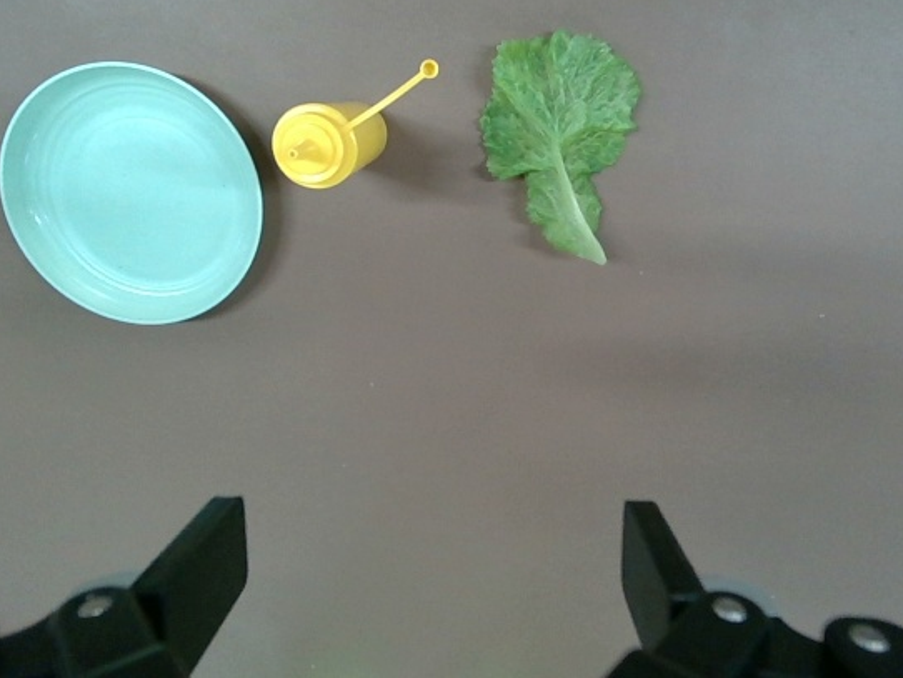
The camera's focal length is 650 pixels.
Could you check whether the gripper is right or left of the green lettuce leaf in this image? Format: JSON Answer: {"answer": "left"}
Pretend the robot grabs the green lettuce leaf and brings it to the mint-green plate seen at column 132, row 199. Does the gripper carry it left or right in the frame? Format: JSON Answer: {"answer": "left"}
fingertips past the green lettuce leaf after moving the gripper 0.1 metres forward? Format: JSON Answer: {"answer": false}
